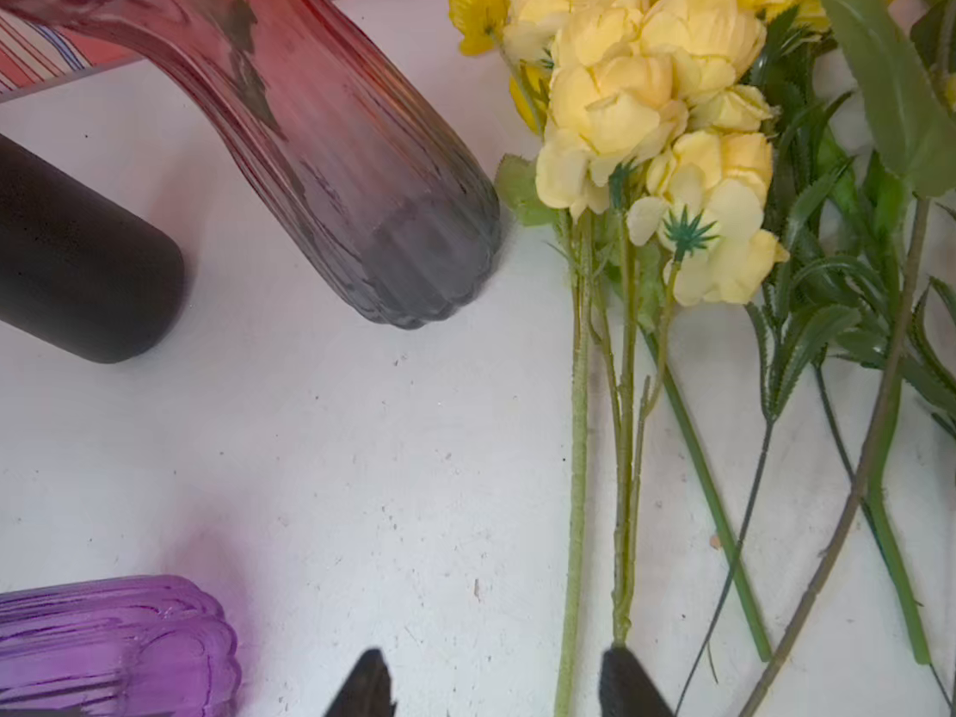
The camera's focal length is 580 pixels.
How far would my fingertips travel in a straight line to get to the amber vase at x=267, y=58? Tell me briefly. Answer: Distance is 200 mm.
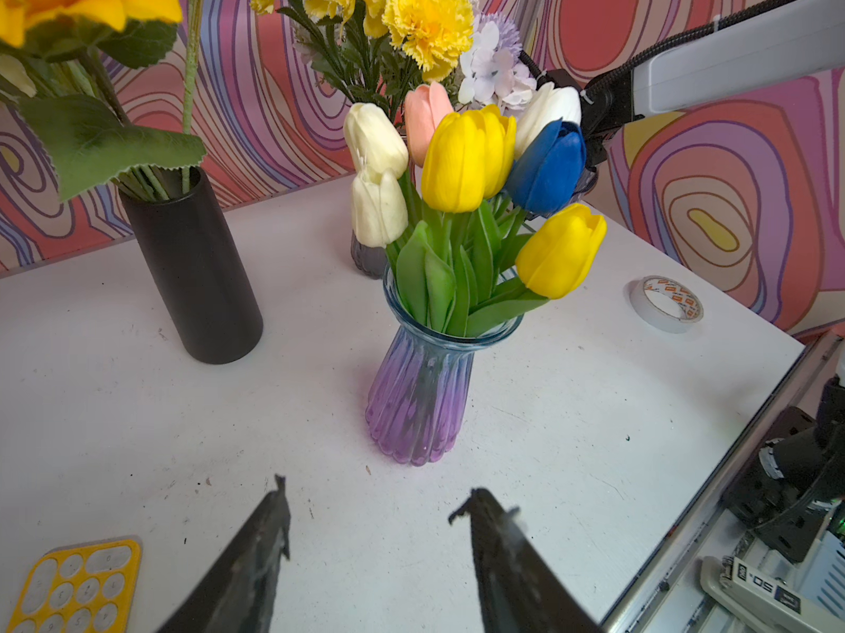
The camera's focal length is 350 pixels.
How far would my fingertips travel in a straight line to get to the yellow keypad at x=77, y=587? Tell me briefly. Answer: Distance is 361 mm.
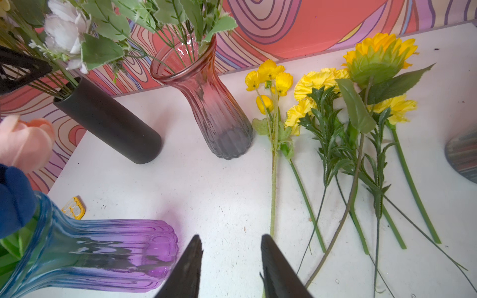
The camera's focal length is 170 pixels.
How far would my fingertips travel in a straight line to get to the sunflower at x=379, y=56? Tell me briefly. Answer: Distance is 321 mm.
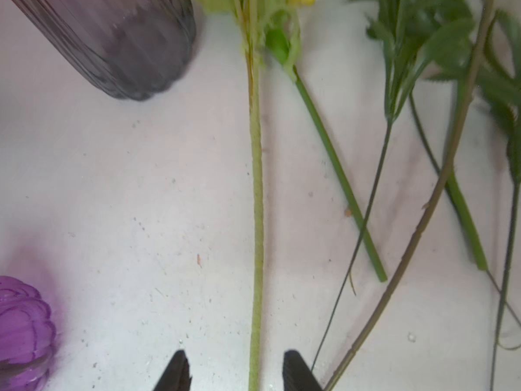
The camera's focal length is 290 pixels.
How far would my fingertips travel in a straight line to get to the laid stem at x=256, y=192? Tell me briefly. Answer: Distance is 120 mm.
